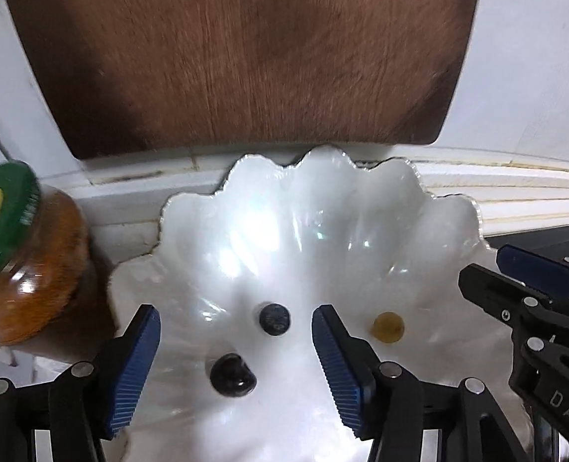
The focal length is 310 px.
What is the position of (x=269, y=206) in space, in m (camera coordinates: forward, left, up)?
(0.232, 0.011, 0.018)

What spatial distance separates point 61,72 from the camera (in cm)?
12.5

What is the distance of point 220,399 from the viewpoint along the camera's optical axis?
178 millimetres

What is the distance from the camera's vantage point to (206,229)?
0.21 m

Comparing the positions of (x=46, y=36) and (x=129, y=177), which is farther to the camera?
(x=129, y=177)

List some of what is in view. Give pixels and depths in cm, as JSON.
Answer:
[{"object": "brown wooden board", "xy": [239, 19], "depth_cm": 12.6}, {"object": "green lid", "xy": [11, 252], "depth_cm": 9.4}, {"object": "small yellow fruit", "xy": [387, 325], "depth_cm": 21.0}, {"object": "white shell-shaped dish", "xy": [339, 213], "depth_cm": 24.6}]

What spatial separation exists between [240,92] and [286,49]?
37mm

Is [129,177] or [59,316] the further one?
[129,177]

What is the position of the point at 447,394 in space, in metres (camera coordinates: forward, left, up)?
(0.072, -0.050, -0.047)

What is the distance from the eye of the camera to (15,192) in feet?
0.33

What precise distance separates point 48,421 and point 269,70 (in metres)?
0.18

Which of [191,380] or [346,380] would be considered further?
[191,380]

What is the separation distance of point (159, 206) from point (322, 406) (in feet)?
0.69

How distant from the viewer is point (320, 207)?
244 mm

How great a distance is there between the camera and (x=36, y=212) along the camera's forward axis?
4.24 inches

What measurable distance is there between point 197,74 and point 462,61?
164 mm

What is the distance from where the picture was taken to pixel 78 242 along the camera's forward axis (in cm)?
13.5

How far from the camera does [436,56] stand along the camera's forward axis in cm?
14.7
